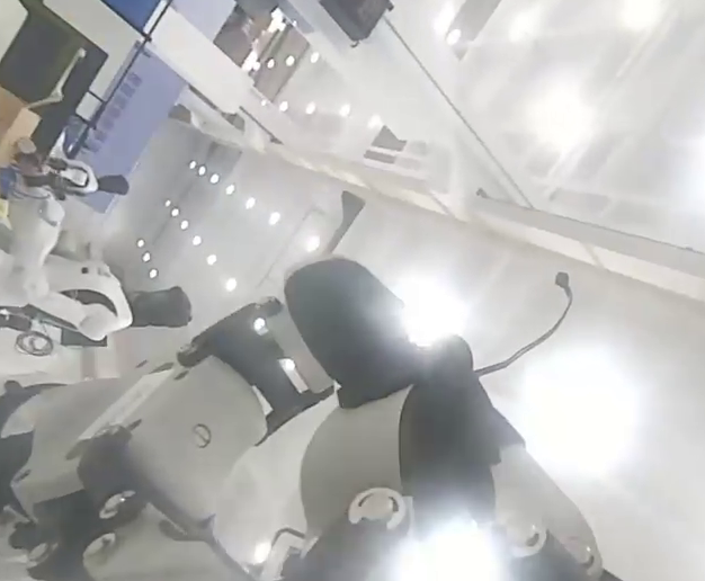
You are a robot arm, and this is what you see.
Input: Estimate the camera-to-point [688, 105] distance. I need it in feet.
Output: It's 14.3 feet away.
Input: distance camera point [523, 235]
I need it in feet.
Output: Roughly 17.5 feet.
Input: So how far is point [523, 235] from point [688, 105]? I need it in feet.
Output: 6.0 feet
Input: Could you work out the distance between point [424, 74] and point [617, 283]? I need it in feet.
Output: 9.4 feet
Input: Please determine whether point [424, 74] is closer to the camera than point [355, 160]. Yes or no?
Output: Yes.
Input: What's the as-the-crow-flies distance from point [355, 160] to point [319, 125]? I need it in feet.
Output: It's about 2.5 feet.
